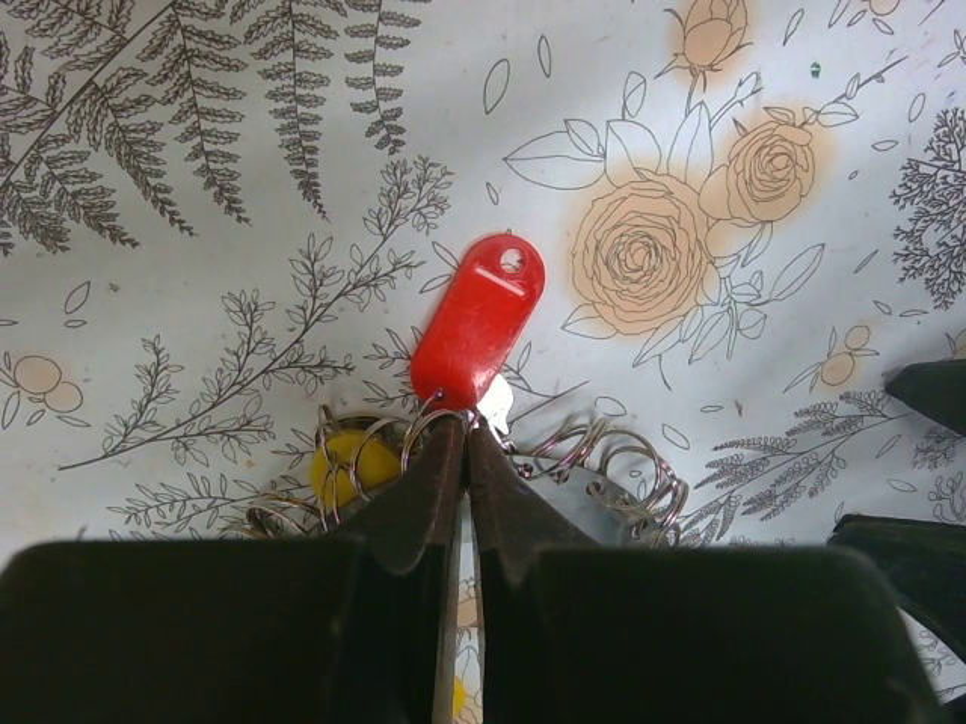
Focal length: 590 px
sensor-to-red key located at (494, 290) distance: 6 inches.
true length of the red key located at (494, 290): 2 inches.
